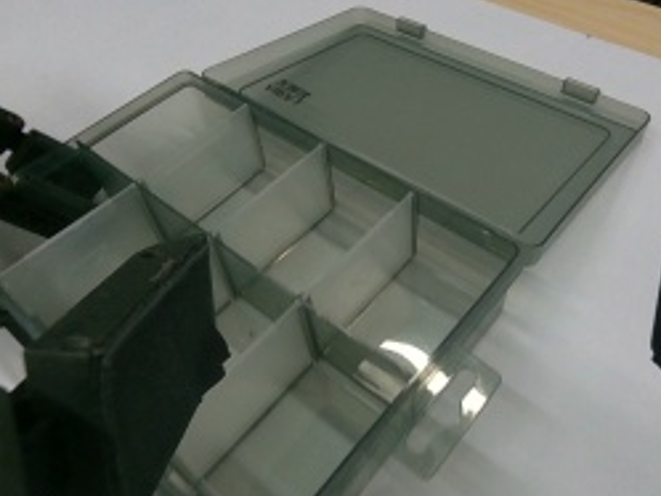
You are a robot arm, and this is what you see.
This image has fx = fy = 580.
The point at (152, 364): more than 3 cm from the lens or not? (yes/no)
Yes
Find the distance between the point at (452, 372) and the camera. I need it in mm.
Its depth is about 185 mm.
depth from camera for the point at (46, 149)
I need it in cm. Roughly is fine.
Close to 27 cm.
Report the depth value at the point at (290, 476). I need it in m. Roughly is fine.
Maybe 0.21 m.
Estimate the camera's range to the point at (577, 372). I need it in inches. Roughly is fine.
8 in, roughly.
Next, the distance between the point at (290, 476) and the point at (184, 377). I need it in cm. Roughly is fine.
~14 cm
